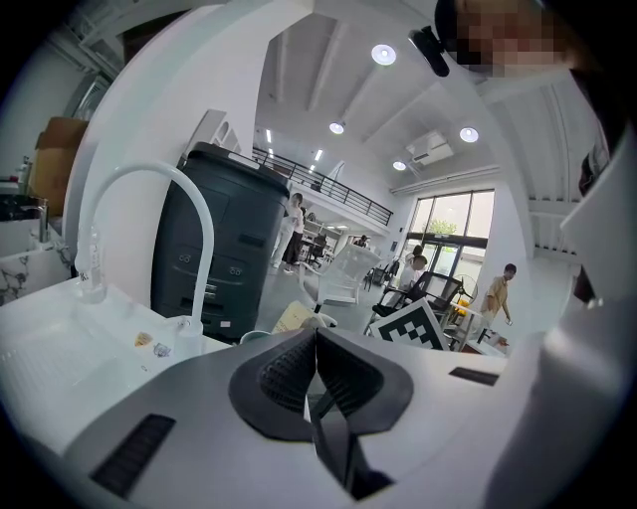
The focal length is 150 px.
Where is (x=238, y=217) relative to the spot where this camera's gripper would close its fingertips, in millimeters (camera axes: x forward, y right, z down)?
(476, -334, -214)

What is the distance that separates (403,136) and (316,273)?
536.5 centimetres

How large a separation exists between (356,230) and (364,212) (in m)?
0.810

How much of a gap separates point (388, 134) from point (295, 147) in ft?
10.879

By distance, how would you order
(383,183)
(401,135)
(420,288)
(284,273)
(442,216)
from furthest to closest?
(383,183) → (442,216) → (401,135) → (284,273) → (420,288)

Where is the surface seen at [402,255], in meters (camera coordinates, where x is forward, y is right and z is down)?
(5.210, 3.273, 0.035)

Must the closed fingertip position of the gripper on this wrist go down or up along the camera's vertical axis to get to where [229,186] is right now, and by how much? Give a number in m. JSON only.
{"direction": "up", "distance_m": 0.338}

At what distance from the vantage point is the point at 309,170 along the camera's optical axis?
5.317 m

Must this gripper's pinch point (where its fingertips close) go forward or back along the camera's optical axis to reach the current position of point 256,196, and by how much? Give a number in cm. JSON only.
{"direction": "forward", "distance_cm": 49.2}

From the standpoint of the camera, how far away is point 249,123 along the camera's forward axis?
2023 mm

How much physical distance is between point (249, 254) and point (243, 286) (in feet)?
0.530

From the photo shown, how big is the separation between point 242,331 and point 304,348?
0.842 meters

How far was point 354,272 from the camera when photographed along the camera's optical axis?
4.056ft

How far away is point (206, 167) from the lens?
482 mm

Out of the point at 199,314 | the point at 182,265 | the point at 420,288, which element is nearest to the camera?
the point at 199,314

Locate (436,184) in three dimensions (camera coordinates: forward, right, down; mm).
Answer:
(3904, 3974, -2335)

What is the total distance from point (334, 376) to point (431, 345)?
10.7 centimetres

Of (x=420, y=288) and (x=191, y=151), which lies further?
(x=420, y=288)

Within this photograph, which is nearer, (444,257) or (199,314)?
(199,314)

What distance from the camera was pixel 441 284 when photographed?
1194 mm

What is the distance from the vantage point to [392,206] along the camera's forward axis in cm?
579.7

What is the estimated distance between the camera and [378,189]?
18.252 ft

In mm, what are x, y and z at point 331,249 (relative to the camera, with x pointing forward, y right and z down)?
(6140, 666, -248)

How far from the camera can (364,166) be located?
16.902 ft

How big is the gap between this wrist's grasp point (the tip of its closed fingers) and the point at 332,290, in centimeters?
110.5

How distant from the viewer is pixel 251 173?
1.792 feet

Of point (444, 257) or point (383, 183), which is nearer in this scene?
point (444, 257)
